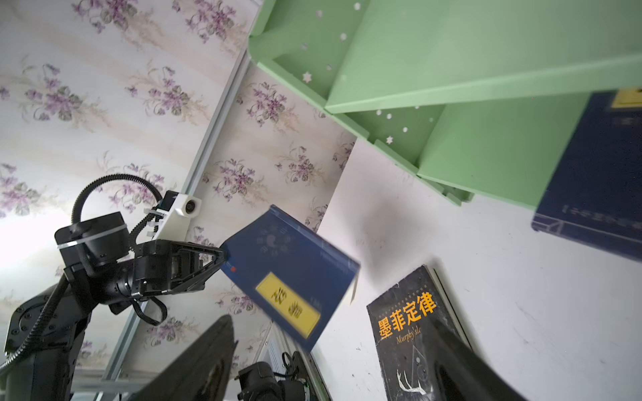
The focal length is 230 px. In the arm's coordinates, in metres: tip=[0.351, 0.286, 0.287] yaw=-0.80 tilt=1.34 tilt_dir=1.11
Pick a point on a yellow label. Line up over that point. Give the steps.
Yellow label: at (295, 309)
Going straight down, the gripper lands at: (558, 372)
Offset right in the image ≈ -0.193 m
Offset up in the image ≈ 0.064 m
Image right, in the arm's axes = (cos(yaw), sin(yaw)) = (cos(-0.80), sin(-0.80)) = (0.697, -0.717)
Image up, in the arm's axes = (-sin(yaw), cos(yaw)) = (0.717, 0.697)
Move = offset right × image right + offset up × image up = -0.193 × (0.697, -0.717) + 0.064 × (0.717, 0.697) = (-0.089, 0.183) m
Goal = tip + move = (0.351, 0.286) + (-0.089, 0.183) = (0.262, 0.469) m
Length of the move = √((-0.089)² + 0.183²) = 0.203 m
Lined up already (within 0.02 m)? 0.203 ≥ 0.02, so no
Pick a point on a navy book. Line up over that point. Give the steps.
Navy book: at (295, 274)
Going straight down, the gripper lands at: (558, 372)
Offset right in the image ≈ -0.199 m
Offset up in the image ≈ 0.111 m
Image right, in the arm's axes = (cos(yaw), sin(yaw)) = (cos(-0.80), sin(-0.80)) = (0.697, -0.717)
Image up, in the arm's axes = (-sin(yaw), cos(yaw)) = (0.717, 0.697)
Move = offset right × image right + offset up × image up = -0.199 × (0.697, -0.717) + 0.111 × (0.717, 0.697) = (-0.059, 0.220) m
Goal = tip + move = (0.351, 0.286) + (-0.059, 0.220) = (0.292, 0.506) m
Length of the move = √((-0.059)² + 0.220²) = 0.228 m
Lined up already (within 0.02 m)? 0.228 ≥ 0.02, so no
